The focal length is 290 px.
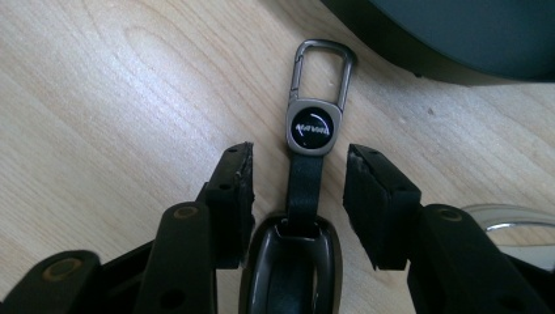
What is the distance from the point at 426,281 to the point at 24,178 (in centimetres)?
15.4

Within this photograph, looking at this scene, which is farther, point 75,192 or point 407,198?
point 75,192

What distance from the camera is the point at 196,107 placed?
114mm

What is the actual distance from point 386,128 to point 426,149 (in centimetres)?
1.9

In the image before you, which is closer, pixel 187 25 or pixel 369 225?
pixel 369 225

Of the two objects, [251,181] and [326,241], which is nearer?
[326,241]

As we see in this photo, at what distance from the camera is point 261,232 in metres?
0.09

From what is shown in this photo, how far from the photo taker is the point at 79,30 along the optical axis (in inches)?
4.29

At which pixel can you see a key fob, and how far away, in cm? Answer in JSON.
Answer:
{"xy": [292, 271], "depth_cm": 9.6}

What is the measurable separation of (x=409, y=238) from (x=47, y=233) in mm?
146

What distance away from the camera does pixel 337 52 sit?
109 mm

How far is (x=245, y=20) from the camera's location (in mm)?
107

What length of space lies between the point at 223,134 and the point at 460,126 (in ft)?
0.31

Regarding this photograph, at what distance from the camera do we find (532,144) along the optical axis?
0.11 metres

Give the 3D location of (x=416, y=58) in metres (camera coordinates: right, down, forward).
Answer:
(0.045, -0.032, 0.092)

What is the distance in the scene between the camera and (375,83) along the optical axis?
111mm

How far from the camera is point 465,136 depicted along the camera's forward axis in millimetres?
114

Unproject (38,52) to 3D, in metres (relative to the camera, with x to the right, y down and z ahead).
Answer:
(-0.094, -0.041, 0.111)
